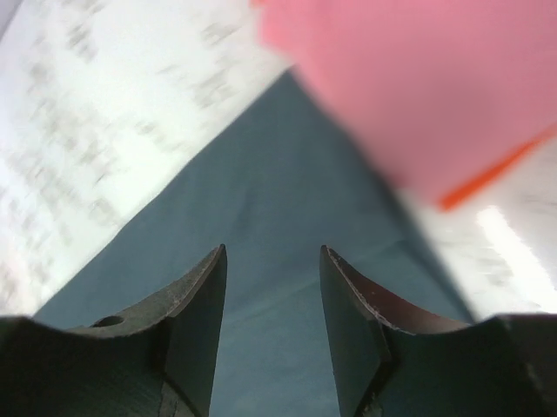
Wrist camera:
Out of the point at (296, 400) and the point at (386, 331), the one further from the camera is the point at (296, 400).
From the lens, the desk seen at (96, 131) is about 34.5 cm away.
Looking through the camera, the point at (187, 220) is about 29.6 cm away.
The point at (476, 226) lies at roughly 19.7 cm from the camera.
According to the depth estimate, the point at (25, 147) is 40.5 cm from the camera.
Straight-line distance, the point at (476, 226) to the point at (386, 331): 16.5 cm.
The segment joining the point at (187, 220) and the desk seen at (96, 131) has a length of 14.7 cm.
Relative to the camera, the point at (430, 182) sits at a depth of 14.6 cm.
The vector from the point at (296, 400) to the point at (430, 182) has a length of 20.1 cm.
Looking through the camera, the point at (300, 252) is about 24.9 cm away.
